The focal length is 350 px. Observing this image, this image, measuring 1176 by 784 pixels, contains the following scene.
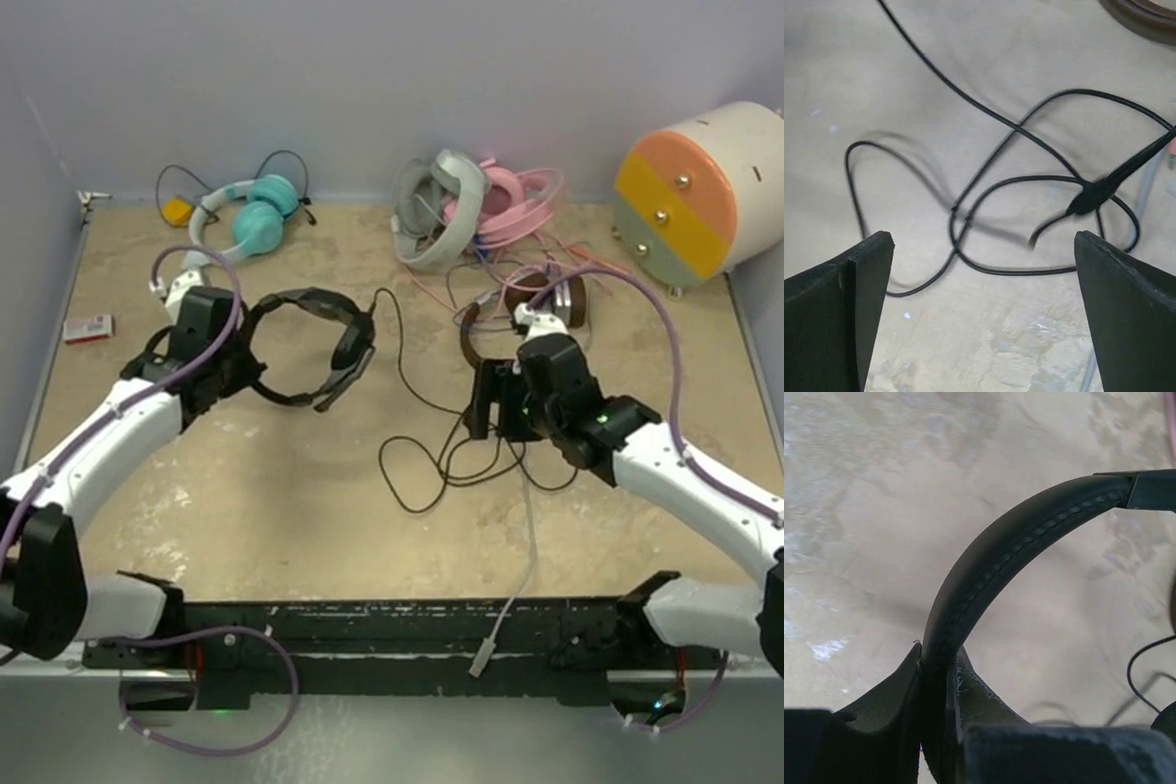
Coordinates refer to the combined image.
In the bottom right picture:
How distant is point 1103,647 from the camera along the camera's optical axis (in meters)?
0.356

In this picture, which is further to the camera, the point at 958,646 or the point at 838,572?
the point at 838,572

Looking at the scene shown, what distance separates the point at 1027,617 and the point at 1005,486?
0.369 ft

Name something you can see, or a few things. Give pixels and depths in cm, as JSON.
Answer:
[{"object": "black headphones", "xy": [993, 564], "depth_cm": 10.3}]

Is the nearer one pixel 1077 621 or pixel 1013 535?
pixel 1013 535

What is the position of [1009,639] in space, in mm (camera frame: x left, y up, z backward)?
(-25, -44, -305)

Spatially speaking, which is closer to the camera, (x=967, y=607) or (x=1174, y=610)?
(x=967, y=607)

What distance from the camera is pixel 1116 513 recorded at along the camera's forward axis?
0.342m

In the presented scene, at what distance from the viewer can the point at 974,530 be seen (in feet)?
0.913

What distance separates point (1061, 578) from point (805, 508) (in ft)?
0.710

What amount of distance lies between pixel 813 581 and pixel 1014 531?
0.581 ft

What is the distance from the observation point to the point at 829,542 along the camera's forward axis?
231mm

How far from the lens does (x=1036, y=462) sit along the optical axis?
296mm

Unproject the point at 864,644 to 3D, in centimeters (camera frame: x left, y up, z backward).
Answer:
(8.4, -4.1, -25.0)

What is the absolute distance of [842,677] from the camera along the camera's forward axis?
0.246 meters

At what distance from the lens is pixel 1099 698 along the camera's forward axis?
14.33 inches

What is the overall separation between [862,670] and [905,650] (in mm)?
35

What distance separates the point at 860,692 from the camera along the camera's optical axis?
0.832 feet
